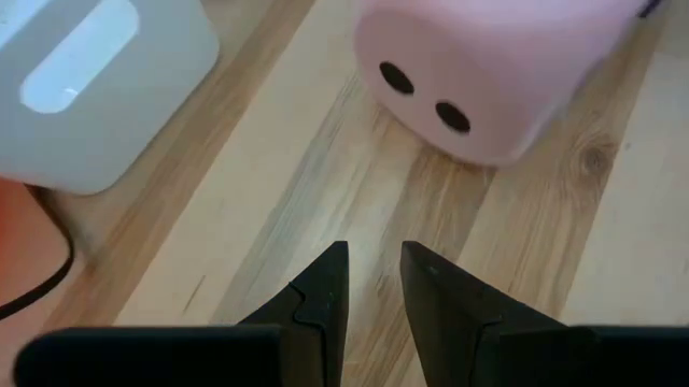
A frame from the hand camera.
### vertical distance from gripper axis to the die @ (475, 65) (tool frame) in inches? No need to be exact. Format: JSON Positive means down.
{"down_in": -2}

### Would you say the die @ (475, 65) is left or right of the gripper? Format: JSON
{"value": "right"}

